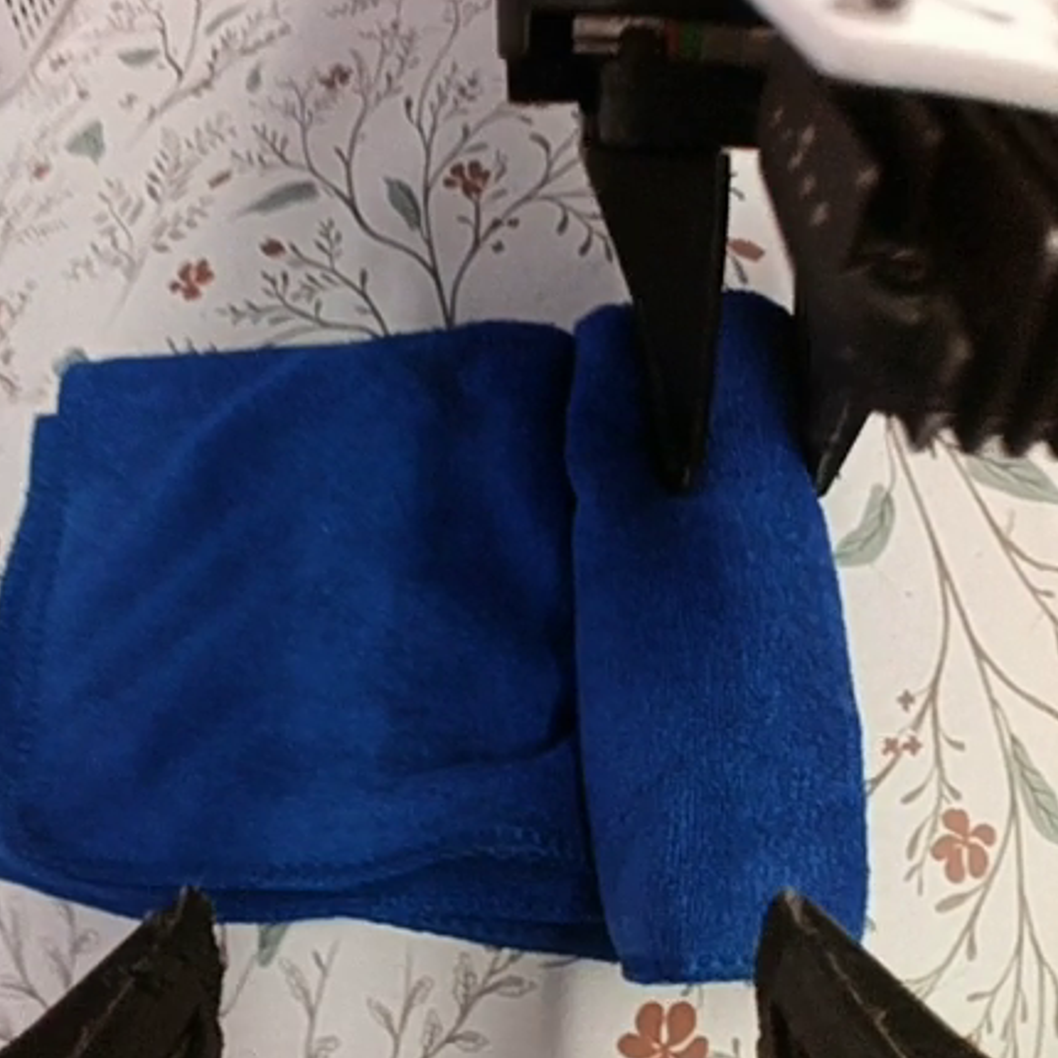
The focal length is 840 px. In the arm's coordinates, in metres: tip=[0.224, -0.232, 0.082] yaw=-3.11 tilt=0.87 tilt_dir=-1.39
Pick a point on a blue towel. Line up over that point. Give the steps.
Blue towel: at (286, 680)
Spot straight below the gripper: (551, 913)
Offset right in the picture: about -0.057 m
Offset up in the picture: about 0.051 m
Picture right, in the arm's axes = (cos(yaw), sin(yaw)) = (cos(-3.11), sin(-3.11)) = (-1.000, -0.032)
Picture up, in the arm's axes = (-sin(yaw), cos(yaw)) = (0.032, -1.000)
Move = offset right * picture right + offset up * picture up = -0.057 * (-1.000, -0.032) + 0.051 * (0.032, -1.000) = (0.059, -0.049) m
Target = tip + move = (0.224, -0.232) + (0.059, -0.049) = (0.283, -0.281) m
Distance to move = sqrt(0.059^2 + (-0.049)^2) = 0.077 m
Lined up before the move (within 0.02 m)? 0.077 >= 0.02, so no
